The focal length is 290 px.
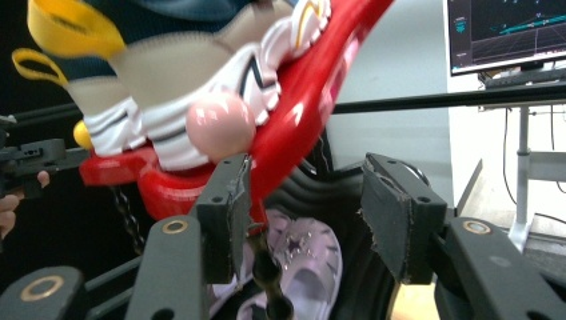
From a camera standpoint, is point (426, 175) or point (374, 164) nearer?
point (374, 164)

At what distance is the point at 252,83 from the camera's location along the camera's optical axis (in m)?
0.173

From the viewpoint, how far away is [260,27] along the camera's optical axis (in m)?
0.183

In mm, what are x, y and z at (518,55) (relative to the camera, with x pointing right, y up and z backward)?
(1008, 444, -1228)

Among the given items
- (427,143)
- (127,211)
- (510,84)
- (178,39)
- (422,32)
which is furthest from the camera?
(427,143)

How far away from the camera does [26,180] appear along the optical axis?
33.5cm

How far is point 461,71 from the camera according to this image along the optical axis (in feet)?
4.430

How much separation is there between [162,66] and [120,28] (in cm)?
2.6

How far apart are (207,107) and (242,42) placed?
2.65 inches

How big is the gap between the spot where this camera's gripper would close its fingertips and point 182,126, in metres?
0.080

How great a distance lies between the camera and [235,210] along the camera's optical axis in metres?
0.079

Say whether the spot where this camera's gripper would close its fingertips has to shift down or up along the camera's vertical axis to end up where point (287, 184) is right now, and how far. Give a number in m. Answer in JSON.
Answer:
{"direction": "down", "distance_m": 0.031}

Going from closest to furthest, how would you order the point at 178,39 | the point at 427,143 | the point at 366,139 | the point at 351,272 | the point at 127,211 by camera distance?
the point at 178,39 < the point at 351,272 < the point at 127,211 < the point at 427,143 < the point at 366,139

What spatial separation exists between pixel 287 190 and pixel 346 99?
4.656 feet

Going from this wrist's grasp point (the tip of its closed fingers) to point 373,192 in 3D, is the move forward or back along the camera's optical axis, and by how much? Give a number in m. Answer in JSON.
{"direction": "back", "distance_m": 0.017}

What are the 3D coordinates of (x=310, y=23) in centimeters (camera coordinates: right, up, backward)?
(2.0, 9.9, -20.9)

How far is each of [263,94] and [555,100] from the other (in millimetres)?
894

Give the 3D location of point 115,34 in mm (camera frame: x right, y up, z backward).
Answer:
(-85, 64, -146)

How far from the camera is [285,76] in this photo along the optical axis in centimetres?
20.5

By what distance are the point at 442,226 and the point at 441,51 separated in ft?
5.157

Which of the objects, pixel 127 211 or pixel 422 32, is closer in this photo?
pixel 127 211

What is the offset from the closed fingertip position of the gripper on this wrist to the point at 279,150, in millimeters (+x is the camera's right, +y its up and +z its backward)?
(-10, 11, -34)

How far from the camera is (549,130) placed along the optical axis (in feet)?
4.570

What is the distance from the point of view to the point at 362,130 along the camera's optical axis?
5.766 ft

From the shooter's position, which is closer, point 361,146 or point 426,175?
point 426,175

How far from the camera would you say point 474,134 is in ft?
6.022

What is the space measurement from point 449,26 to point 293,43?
4.730 ft
